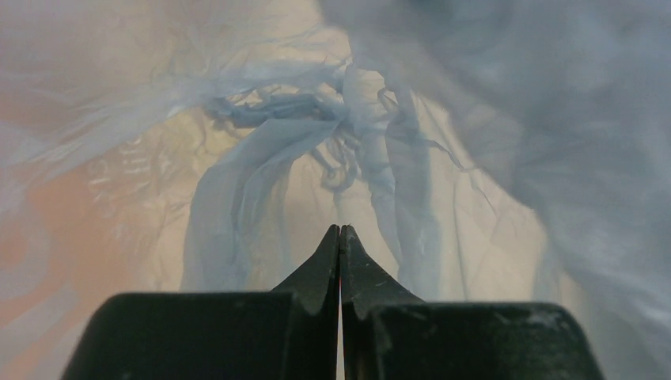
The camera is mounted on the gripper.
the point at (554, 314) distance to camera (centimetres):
3.4
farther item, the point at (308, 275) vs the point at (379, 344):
point at (308, 275)
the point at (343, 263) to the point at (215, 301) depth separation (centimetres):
7.2
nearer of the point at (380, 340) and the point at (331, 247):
point at (380, 340)
